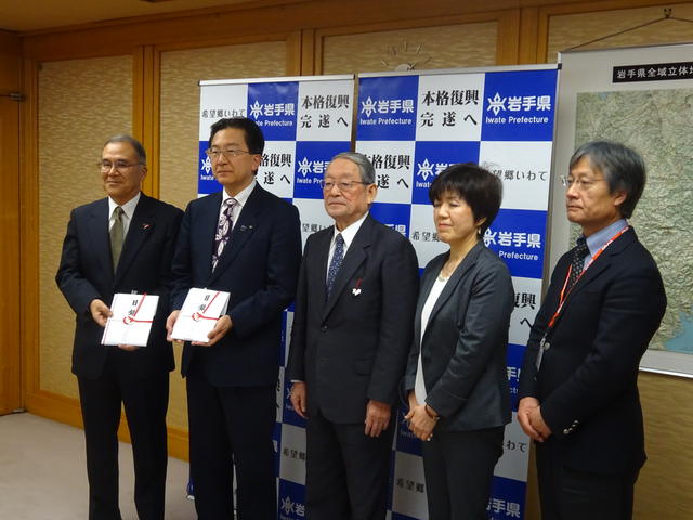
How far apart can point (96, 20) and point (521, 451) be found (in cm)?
349

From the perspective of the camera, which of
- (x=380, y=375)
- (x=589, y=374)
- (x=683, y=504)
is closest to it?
(x=589, y=374)

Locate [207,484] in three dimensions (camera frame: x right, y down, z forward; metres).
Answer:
(-0.56, 0.90, 2.64)

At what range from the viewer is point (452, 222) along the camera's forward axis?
82.1 inches

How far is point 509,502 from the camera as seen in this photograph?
2576 mm

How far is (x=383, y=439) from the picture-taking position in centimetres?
233

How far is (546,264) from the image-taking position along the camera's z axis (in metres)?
2.50

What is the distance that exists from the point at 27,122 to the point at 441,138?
3.24 m

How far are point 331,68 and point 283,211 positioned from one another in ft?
3.70

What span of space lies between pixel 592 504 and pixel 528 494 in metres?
1.12

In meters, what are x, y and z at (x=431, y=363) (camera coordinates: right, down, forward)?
(0.27, 0.33, 2.09)

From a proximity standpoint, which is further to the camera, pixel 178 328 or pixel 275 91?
pixel 275 91

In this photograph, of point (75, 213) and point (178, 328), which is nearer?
point (178, 328)

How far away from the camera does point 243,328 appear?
2393mm

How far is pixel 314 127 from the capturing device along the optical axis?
9.64ft

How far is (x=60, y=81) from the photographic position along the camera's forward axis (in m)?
4.42

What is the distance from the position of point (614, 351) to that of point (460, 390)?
0.46m

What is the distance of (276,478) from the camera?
121 inches

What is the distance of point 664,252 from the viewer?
256 centimetres

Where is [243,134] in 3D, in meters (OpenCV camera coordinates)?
(-0.40, -0.48, 2.53)

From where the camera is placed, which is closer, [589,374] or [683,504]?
[589,374]

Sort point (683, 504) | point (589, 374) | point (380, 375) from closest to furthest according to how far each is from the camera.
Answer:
1. point (589, 374)
2. point (380, 375)
3. point (683, 504)

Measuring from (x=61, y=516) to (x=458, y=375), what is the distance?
2258mm
